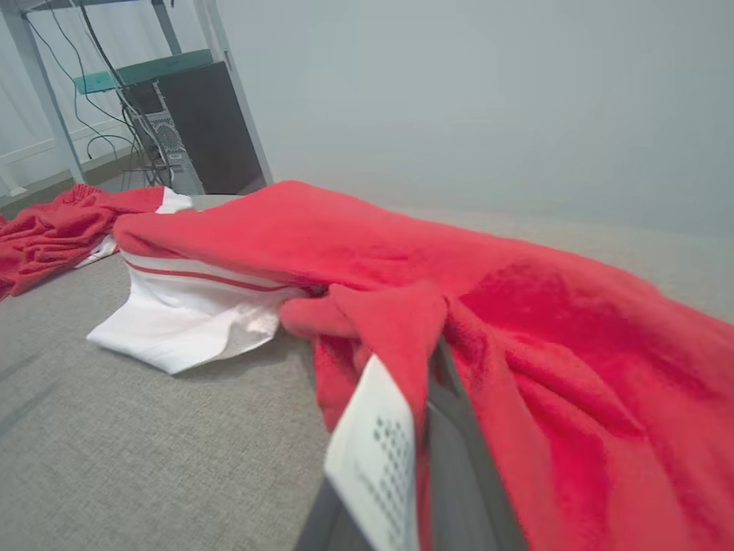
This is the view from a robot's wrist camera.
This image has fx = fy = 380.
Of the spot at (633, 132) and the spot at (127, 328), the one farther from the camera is the spot at (633, 132).
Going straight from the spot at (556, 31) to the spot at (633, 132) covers 16.2 cm.
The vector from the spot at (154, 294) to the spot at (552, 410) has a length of 24.3 cm.
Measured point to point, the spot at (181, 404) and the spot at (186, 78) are 145.5 cm apart.
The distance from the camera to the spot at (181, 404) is 18.6 cm.
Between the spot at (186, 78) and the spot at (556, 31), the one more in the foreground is the spot at (556, 31).
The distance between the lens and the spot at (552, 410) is 12.5 cm.
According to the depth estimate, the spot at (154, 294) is 25.6 cm from the camera.
